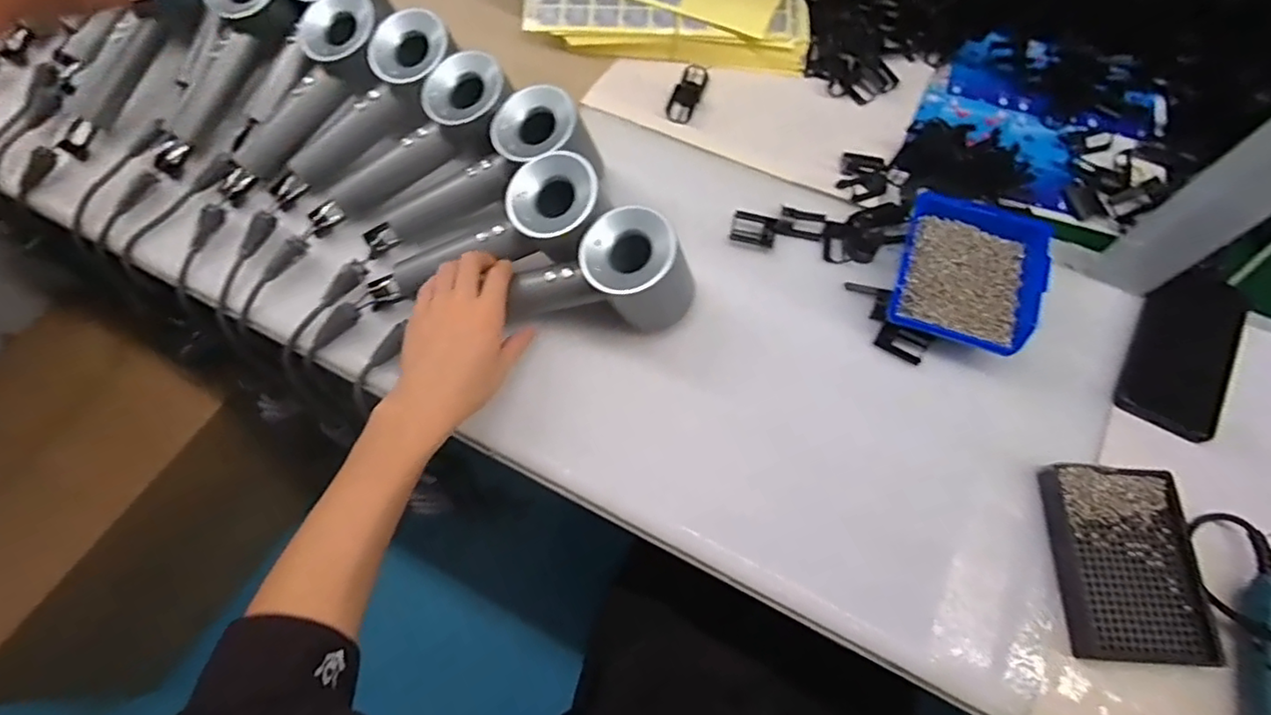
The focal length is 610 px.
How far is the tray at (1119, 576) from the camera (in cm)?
45.7
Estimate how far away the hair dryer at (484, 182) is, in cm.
57.4
